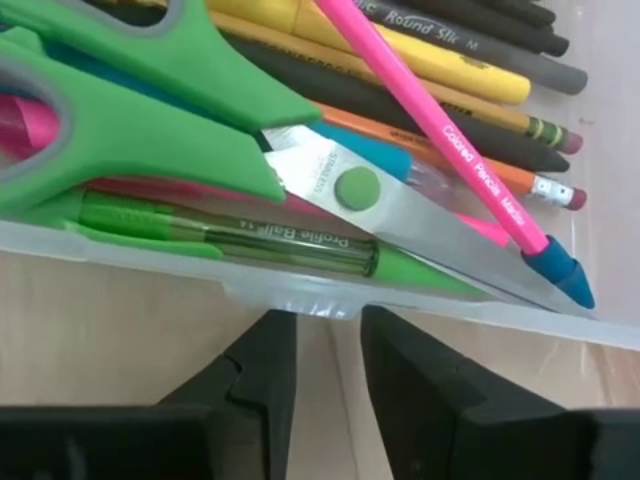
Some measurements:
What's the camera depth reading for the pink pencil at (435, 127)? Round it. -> The z-distance from the camera to the pink pencil at (435, 127) is 10 cm.
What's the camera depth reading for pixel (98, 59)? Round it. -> The z-distance from the camera to pixel (98, 59) is 8 cm.
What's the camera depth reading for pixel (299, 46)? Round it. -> The z-distance from the camera to pixel (299, 46) is 11 cm.
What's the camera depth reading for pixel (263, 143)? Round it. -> The z-distance from the camera to pixel (263, 143) is 9 cm.
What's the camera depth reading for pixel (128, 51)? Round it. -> The z-distance from the camera to pixel (128, 51) is 8 cm.
